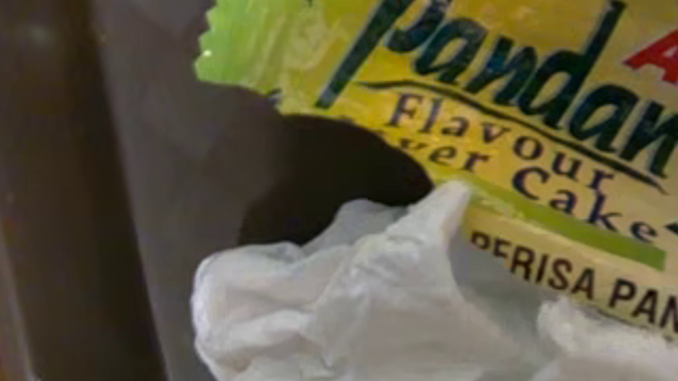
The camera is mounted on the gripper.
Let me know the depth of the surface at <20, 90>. about 11.0 centimeters
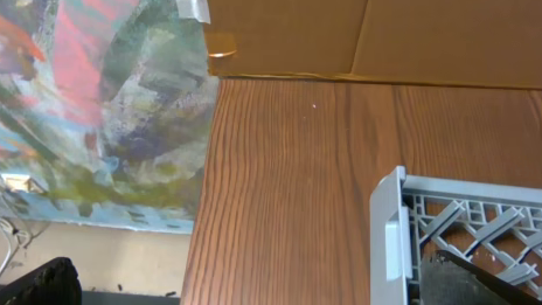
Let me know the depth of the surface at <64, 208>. about 121.9 centimeters
